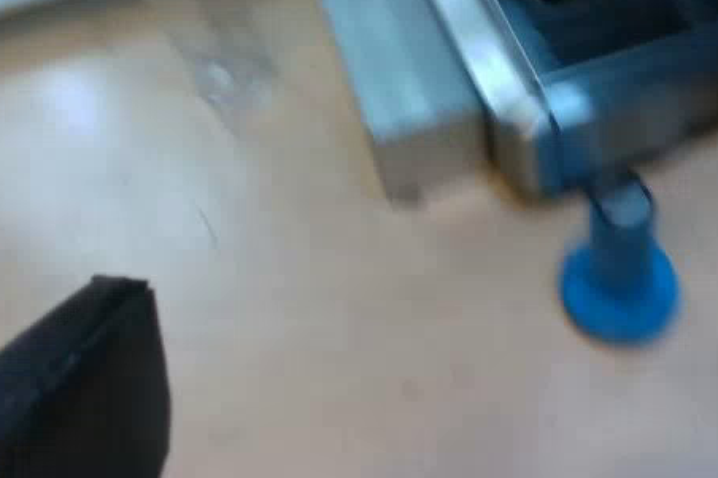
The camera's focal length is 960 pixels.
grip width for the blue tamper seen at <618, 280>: 0.046 metres.
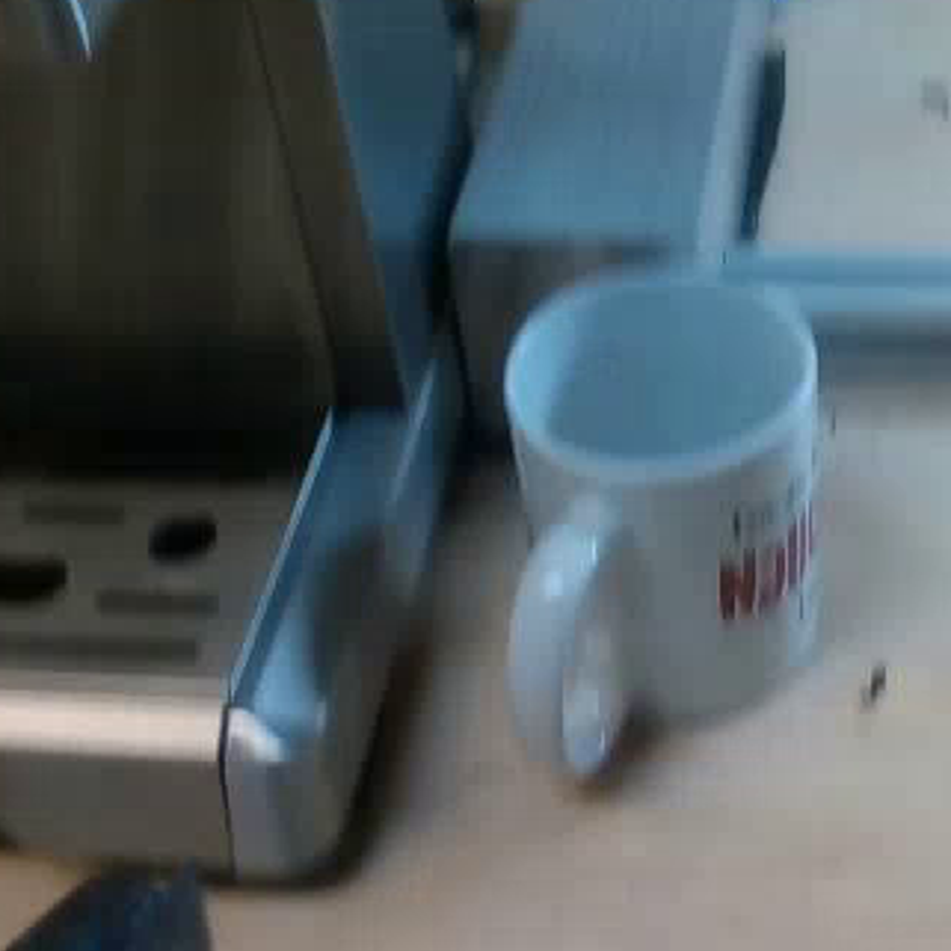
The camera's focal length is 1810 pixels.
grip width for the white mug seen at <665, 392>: 0.076 metres.
